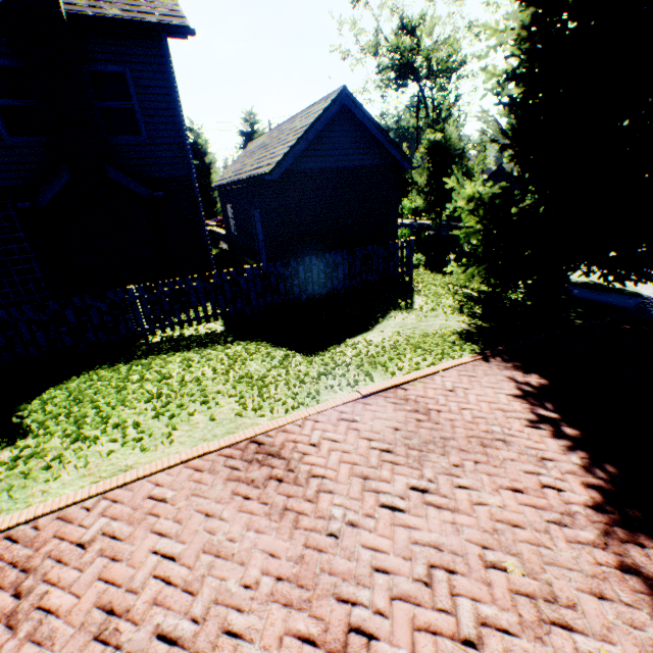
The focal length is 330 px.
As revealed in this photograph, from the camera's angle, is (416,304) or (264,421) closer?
(264,421)

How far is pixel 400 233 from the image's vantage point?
59.7 feet

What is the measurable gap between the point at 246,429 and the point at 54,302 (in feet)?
16.9

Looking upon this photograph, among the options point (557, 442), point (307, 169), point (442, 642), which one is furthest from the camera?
point (307, 169)

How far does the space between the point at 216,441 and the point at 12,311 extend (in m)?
5.37

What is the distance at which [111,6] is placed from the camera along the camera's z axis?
26.2 feet

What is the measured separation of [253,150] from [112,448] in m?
15.8

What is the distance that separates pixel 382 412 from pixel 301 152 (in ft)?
30.6

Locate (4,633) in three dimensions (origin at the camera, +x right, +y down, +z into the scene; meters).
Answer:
(-2.59, 2.47, 2.63)

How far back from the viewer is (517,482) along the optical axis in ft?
12.6

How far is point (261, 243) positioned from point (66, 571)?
12.4 m

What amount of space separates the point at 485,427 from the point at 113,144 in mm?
10862

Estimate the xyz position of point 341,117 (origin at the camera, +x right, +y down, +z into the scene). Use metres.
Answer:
(0.50, -7.10, 11.12)

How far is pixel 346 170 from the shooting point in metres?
11.8

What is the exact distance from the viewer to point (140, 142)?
889 cm

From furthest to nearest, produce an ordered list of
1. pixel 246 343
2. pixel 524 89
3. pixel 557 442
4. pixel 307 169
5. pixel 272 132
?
pixel 272 132, pixel 307 169, pixel 524 89, pixel 246 343, pixel 557 442

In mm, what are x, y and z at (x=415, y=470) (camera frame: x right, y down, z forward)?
(1098, 1776, 4016)

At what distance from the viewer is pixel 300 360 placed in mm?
6801

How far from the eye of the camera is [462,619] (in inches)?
102

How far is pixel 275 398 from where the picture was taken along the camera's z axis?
5605 mm

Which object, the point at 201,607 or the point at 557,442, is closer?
the point at 201,607

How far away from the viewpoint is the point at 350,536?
326cm

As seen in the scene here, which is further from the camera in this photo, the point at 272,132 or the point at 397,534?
the point at 272,132
